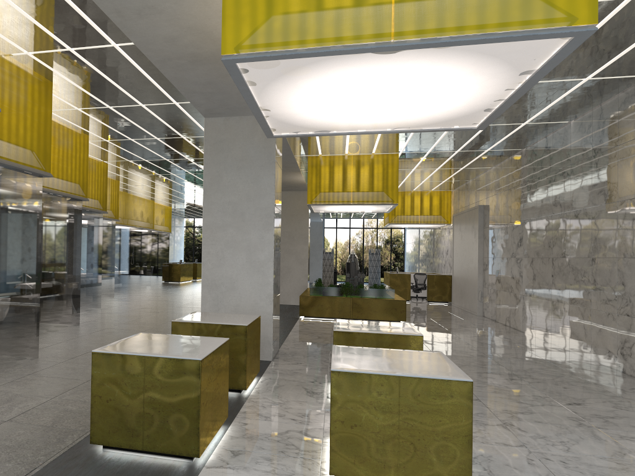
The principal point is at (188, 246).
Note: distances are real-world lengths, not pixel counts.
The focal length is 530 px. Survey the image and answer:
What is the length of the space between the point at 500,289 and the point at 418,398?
669 inches

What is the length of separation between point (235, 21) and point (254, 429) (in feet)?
16.2

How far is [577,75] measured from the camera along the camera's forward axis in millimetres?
10231

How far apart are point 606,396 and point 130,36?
32.2 feet

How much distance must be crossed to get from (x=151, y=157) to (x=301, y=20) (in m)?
15.5

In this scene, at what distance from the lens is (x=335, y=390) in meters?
5.27

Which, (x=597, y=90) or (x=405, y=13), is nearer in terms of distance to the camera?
(x=405, y=13)

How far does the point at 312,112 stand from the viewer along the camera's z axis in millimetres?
6879

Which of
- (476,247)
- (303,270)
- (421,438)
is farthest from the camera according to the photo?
(303,270)

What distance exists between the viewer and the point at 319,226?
46459mm

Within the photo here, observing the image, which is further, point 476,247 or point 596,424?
point 476,247

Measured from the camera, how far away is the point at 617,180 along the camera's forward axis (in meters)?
11.3

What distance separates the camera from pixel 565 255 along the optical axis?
13.9 metres

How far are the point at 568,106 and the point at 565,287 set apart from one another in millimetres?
4713

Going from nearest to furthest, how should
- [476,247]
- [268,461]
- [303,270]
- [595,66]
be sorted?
[268,461] → [595,66] → [476,247] → [303,270]

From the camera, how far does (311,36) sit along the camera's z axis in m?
4.82

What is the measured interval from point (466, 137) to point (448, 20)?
501 inches

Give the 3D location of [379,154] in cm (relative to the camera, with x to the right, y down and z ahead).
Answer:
(663, -319, 1836)

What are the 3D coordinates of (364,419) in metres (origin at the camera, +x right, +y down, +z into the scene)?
(1.71, 1.70, 5.19)

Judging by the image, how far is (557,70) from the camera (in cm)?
1003

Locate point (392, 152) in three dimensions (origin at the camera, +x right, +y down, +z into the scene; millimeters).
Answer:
(6944, -3194, 17991)

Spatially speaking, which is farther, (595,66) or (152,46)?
(595,66)

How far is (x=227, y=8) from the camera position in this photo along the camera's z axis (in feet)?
16.5
